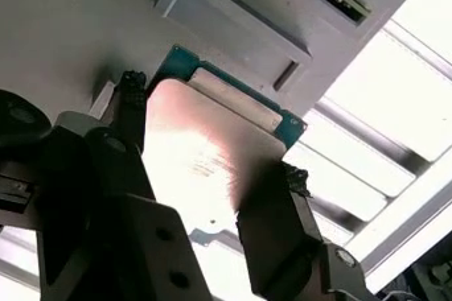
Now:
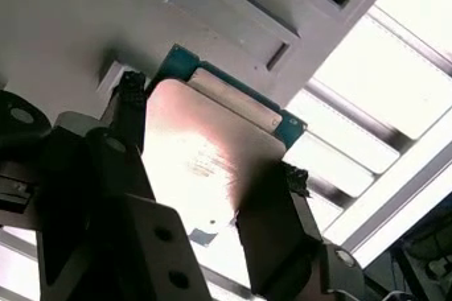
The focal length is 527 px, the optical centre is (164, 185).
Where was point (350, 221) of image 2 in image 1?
[362, 245]
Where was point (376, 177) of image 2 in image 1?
[389, 200]
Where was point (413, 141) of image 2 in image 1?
[429, 163]
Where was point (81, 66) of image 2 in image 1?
[72, 82]
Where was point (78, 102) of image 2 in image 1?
hidden
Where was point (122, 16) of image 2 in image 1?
[117, 31]
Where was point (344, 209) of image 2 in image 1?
[354, 233]
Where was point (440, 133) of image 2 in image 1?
out of view
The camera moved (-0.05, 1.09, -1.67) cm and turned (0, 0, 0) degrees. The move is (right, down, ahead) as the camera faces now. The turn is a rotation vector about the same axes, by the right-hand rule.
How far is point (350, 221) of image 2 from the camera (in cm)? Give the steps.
Match in image 1: (362, 245)
Lens distortion: small
With the camera's turn undone = (362, 245) rotated by (0, 0, 0) degrees = (362, 245)
Parallax in y = 245 - 221 = 24 px
Pixels from centre = 245 - 185 = 60 px
Depth = (focal length * move down - pixels from centre * move ahead) / parallax = (527 * 1.09 - 60 * (-1.67)) / 24 = (574.43 - (-100.2)) / 24 = 674.63 / 24 = 28.1 cm
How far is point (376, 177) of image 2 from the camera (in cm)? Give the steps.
Match in image 1: (389, 200)
Lens distortion: small
With the camera's turn undone = (389, 200) rotated by (0, 0, 0) degrees = (389, 200)
Parallax in y = 200 - 177 = 23 px
Pixels from centre = 200 - 185 = 15 px
Depth = (focal length * move down - pixels from centre * move ahead) / parallax = (527 * 1.09 - 15 * (-1.67)) / 23 = (574.43 - (-25.05)) / 23 = 599.48 / 23 = 26.1 cm
